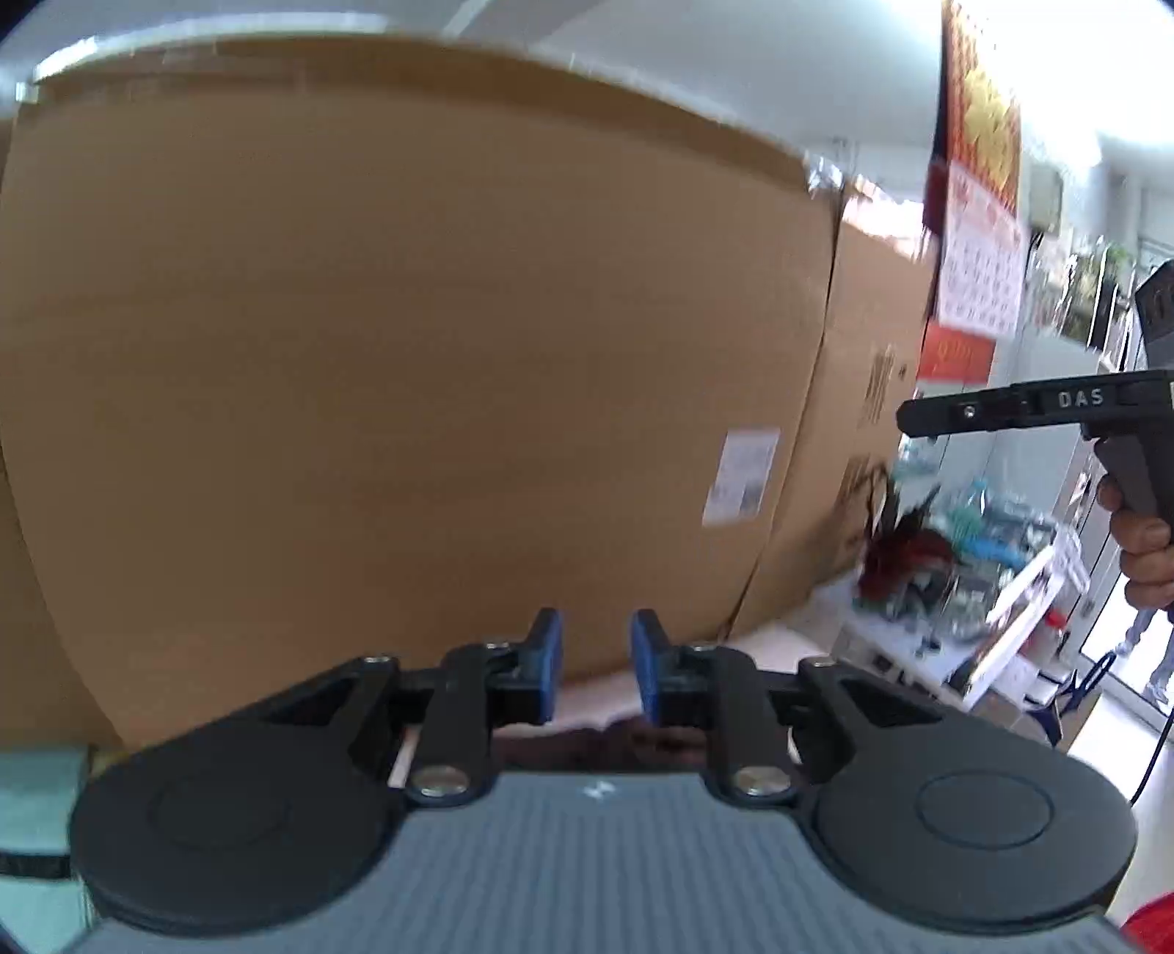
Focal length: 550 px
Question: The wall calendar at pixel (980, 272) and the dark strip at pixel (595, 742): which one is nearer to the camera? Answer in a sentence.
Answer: In this photo, of the wall calendar at pixel (980, 272) and the dark strip at pixel (595, 742), the one closer to the camera is the dark strip.

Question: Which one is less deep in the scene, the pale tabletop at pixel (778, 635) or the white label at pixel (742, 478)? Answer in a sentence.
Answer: Of the pale tabletop at pixel (778, 635) and the white label at pixel (742, 478), the camera is closer to the white label.

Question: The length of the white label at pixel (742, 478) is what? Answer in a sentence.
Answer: From one end to the other, the white label at pixel (742, 478) is roughly 0.097 m.

